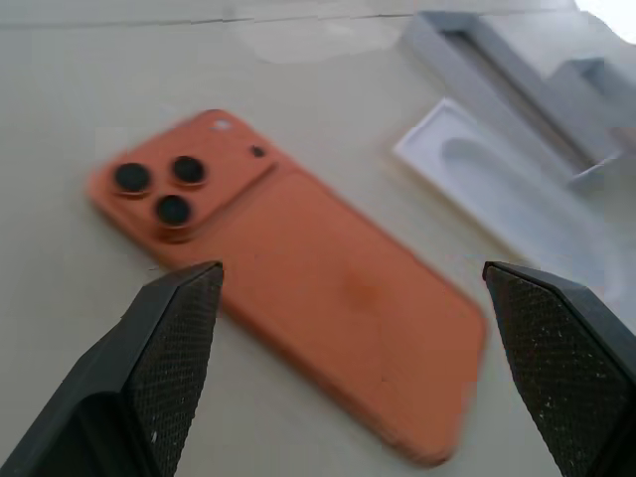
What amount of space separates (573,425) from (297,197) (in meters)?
0.150

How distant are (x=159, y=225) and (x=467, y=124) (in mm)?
253

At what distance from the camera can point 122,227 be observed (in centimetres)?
15.2

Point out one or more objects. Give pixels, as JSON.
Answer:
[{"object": "phone", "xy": [299, 289]}, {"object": "moulded insert", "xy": [506, 189]}]

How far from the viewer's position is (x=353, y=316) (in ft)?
0.565

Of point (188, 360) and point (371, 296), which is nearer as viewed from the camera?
point (188, 360)

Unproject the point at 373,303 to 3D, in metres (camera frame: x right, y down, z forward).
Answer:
(0.025, 0.029, 0.181)

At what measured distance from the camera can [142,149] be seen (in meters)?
0.167

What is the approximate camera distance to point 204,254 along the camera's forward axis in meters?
0.158

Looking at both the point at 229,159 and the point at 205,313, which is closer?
the point at 205,313

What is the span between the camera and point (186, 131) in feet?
0.593

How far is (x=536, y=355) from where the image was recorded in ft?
0.253

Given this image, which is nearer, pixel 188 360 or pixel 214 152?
pixel 188 360

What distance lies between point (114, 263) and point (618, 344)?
15.4cm

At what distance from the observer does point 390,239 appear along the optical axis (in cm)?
20.7

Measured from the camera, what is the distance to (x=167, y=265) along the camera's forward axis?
0.154m

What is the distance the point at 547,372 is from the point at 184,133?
0.168 metres

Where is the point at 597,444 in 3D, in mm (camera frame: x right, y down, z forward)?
(44, 32, 60)
